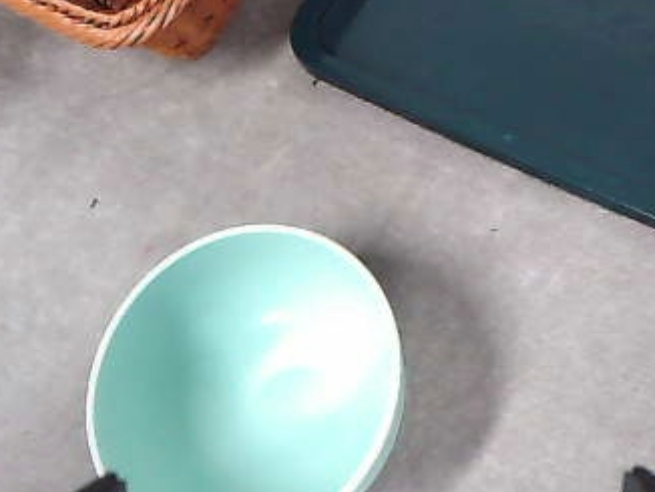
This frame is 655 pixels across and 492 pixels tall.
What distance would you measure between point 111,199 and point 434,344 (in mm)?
181

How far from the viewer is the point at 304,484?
0.342 meters

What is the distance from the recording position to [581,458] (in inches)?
12.63

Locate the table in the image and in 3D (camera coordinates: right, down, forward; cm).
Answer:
[559, 364], at (8.8, 4.5, 33.7)

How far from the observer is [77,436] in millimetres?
399

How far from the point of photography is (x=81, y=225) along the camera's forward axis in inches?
17.47

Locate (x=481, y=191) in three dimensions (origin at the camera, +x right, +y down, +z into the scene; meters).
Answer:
(0.064, -0.023, 0.377)

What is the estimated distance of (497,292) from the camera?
35.7 cm

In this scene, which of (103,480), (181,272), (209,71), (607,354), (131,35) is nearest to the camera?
(103,480)

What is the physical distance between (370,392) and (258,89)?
164mm

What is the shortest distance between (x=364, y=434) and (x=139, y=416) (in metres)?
0.087

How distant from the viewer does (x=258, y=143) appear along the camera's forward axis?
0.427 metres

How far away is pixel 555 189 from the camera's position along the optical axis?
1.199 feet

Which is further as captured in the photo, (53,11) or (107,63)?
(107,63)

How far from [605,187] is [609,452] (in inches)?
4.04

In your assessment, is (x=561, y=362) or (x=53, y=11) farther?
(x=53, y=11)

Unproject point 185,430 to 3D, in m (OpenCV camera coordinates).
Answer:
(-0.057, 0.074, 0.363)

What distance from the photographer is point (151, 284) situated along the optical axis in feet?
1.162
